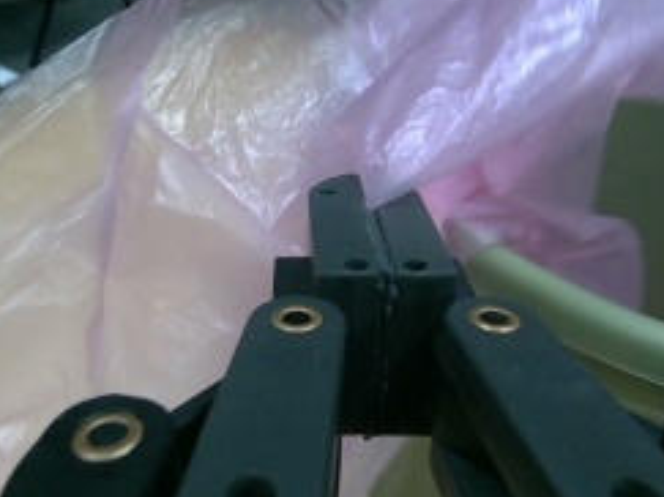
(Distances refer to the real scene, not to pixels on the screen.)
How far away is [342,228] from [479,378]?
3.7 cm

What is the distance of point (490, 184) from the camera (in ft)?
0.489

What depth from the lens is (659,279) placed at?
1.002 feet

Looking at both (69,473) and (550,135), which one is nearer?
(69,473)

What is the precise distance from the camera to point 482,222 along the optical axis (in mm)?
143

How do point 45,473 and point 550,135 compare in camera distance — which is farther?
point 550,135

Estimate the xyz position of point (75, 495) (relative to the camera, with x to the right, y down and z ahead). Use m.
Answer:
(-0.023, 0.022, 0.053)

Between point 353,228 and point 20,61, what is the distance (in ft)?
6.869

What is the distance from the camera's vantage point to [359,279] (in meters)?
0.085

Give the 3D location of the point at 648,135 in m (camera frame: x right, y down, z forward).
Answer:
(0.151, -0.054, 0.285)

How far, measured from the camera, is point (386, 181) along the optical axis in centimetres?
12.5

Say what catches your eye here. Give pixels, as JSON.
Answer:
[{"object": "bag", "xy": [184, 151]}]

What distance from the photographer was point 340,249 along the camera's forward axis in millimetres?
91

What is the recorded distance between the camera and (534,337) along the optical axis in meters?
0.074

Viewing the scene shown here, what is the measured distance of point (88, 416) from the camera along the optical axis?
0.062 metres

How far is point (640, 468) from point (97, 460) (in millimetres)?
50

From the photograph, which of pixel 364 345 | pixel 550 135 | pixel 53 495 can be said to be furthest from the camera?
pixel 550 135

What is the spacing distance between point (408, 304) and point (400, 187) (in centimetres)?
4.4
